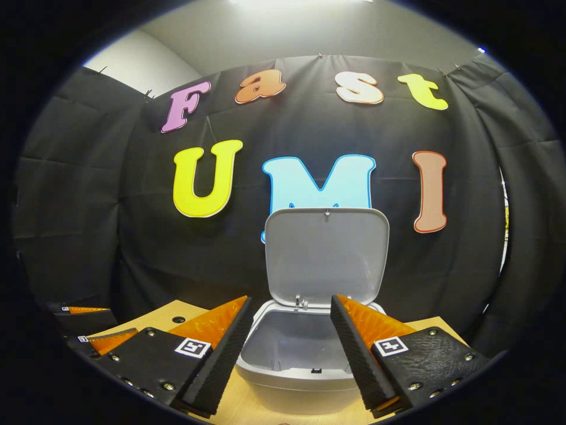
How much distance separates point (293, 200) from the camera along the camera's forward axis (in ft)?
1.713

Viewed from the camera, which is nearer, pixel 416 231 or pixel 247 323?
pixel 247 323

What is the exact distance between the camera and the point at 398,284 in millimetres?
490

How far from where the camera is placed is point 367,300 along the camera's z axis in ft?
0.901

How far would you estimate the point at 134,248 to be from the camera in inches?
24.85

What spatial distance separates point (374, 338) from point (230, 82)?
98.6 centimetres

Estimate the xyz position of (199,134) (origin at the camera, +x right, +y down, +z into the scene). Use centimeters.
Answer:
(-33.1, -35.0, 62.8)

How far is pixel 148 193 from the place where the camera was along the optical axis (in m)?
0.647

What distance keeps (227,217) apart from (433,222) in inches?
26.33

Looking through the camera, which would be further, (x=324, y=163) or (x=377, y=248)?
(x=324, y=163)

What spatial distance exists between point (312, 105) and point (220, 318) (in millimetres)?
679

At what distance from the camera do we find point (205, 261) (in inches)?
24.00

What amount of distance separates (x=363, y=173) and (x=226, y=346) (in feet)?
1.734

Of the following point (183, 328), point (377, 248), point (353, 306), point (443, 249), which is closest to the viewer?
point (183, 328)

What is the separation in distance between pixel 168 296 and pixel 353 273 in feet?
2.694

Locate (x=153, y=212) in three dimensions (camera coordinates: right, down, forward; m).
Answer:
(-0.538, -0.006, 0.643)

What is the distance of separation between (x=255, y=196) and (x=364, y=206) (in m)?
0.319

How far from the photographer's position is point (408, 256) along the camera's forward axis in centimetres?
48.1

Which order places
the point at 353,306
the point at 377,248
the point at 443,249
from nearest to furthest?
the point at 353,306 → the point at 377,248 → the point at 443,249

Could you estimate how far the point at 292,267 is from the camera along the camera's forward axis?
290mm

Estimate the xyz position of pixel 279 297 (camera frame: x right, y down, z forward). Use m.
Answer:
(-0.007, 0.171, 0.304)

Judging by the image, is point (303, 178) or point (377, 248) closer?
point (377, 248)

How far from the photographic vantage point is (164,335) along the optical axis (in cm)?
6.1
